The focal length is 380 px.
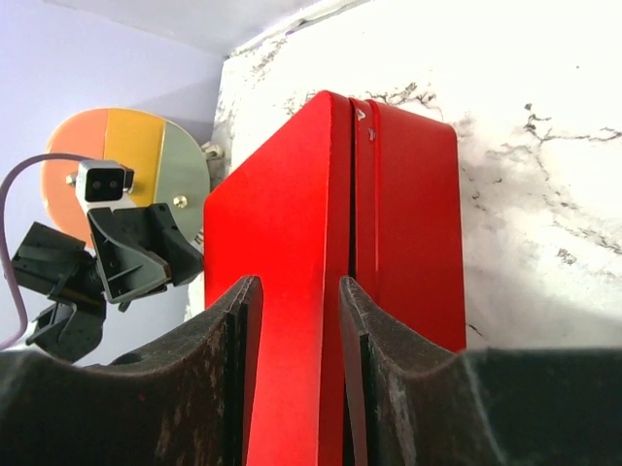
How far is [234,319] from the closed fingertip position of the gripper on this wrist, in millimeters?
50

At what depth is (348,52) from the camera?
1.033 feet

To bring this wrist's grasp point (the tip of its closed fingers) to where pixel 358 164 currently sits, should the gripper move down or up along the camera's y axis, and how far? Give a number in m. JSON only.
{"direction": "up", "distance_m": 0.052}

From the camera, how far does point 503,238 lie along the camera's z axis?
17.7cm

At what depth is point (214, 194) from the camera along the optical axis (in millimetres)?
346

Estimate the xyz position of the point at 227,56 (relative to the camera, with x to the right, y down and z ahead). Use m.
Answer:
(-0.163, -0.339, 0.716)

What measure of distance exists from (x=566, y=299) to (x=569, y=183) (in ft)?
0.15

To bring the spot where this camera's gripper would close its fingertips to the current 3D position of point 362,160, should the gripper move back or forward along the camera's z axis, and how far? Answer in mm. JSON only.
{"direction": "forward", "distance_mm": 24}

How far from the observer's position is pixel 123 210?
0.42m

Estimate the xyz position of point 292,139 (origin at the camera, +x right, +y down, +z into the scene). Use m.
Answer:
(-0.012, -0.051, 0.201)

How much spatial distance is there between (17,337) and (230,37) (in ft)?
1.71

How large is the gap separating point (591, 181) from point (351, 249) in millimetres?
98

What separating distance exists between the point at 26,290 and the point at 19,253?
0.36m

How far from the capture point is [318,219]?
6.60 inches

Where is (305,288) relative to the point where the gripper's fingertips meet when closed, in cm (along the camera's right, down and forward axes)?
(0.2, 0.4, 2.3)

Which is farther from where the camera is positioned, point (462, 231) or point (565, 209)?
point (462, 231)

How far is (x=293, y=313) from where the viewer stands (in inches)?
7.15

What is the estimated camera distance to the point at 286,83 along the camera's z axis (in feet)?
1.40

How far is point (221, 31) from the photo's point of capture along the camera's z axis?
594 mm

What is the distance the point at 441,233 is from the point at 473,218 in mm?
19

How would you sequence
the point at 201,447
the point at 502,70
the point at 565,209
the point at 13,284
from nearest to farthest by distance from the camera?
the point at 201,447 → the point at 565,209 → the point at 502,70 → the point at 13,284

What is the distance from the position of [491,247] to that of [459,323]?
4.0 centimetres

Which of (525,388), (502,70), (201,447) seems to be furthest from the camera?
(502,70)

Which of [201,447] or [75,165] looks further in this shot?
[75,165]

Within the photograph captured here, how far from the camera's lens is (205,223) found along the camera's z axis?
373 millimetres

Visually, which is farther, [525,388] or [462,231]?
[462,231]

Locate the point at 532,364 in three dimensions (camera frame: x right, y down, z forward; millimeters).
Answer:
(19, 11, 33)
